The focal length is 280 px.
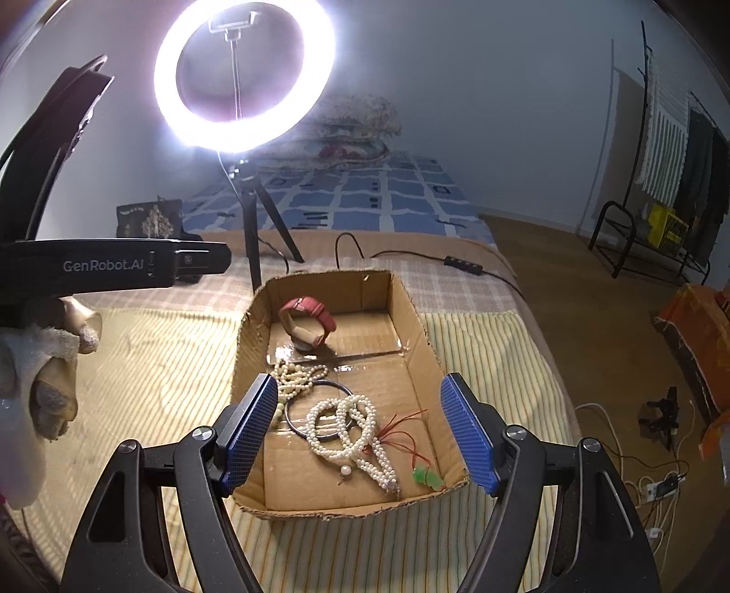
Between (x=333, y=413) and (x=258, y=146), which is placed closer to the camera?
(x=333, y=413)

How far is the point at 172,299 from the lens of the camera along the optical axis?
395mm

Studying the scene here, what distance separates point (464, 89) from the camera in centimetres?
110.9

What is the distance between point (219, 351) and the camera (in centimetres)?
31.5

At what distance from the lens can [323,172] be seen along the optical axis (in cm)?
100.1

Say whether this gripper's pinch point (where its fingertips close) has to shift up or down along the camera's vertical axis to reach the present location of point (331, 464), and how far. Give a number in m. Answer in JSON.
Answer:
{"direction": "down", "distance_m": 0.104}

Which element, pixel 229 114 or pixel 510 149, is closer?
pixel 229 114

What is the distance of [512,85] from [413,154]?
75.9 cm

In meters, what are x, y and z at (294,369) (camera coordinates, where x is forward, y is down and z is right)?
(0.293, 0.071, -0.070)

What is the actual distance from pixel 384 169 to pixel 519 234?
0.895m

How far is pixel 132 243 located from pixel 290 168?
110.3 centimetres

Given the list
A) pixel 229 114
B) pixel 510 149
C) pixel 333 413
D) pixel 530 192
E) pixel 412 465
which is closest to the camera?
pixel 412 465

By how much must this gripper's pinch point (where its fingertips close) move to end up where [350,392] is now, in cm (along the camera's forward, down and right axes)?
(14.4, 5.3, -1.0)

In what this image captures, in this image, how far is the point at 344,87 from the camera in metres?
1.175

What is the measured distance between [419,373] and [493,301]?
0.683ft

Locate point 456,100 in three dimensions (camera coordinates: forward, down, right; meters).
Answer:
(1.158, -1.095, 0.525)

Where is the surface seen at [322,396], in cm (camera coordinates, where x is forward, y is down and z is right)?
(27.4, 9.5, -3.8)

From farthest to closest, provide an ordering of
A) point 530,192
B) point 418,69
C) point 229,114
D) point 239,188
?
point 530,192, point 418,69, point 239,188, point 229,114

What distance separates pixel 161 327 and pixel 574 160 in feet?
6.885

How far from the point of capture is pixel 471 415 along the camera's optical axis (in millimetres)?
86

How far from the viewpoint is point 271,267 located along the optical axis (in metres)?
0.467

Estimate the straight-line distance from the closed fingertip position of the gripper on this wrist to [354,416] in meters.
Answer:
0.134

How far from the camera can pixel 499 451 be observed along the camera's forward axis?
0.225 ft

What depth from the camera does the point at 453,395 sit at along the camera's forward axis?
0.333 ft

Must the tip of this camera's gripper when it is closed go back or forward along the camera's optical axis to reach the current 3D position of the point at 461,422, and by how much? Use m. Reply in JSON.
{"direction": "back", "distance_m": 0.038}

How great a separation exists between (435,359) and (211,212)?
765mm

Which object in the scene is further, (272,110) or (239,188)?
(239,188)
